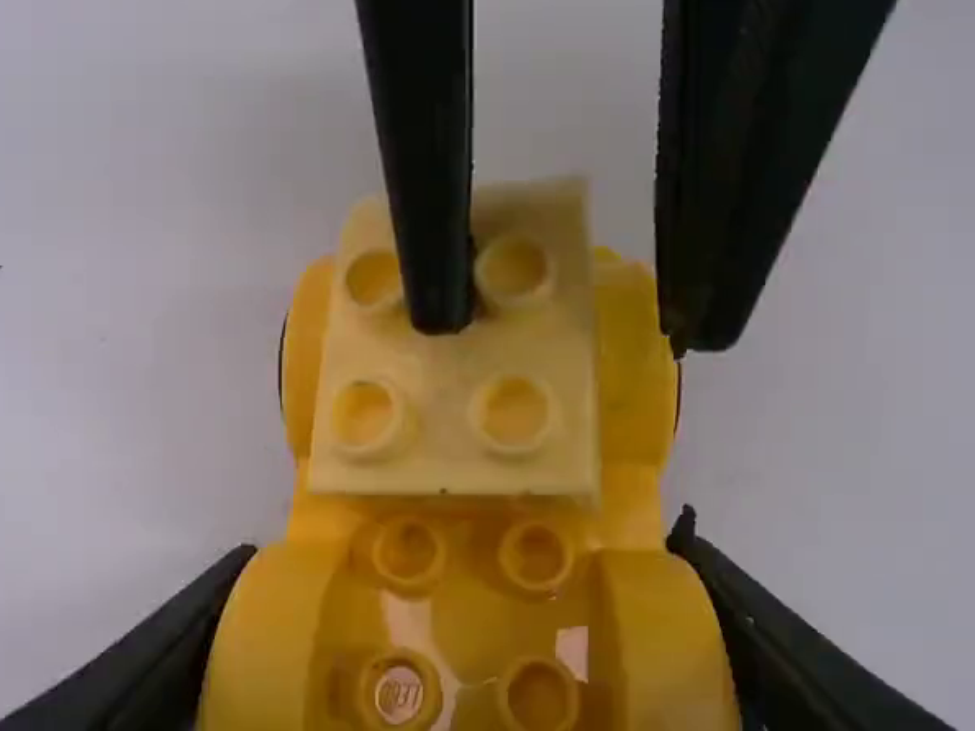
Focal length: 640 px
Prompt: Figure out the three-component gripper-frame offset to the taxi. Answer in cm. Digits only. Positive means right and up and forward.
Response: [0.1, 1.5, -0.8]

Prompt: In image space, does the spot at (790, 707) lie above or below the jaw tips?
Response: below

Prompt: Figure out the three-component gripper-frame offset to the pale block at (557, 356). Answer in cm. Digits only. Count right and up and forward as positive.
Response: [1.0, 3.9, -0.4]

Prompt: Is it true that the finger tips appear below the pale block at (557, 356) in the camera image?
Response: yes

